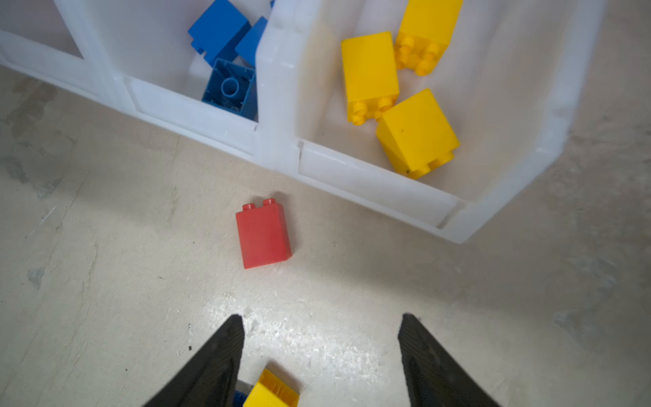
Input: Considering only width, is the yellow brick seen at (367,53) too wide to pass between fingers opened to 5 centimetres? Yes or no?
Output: No.
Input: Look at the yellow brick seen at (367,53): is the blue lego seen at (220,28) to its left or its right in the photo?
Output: left
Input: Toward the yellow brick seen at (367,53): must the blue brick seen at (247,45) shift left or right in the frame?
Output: right
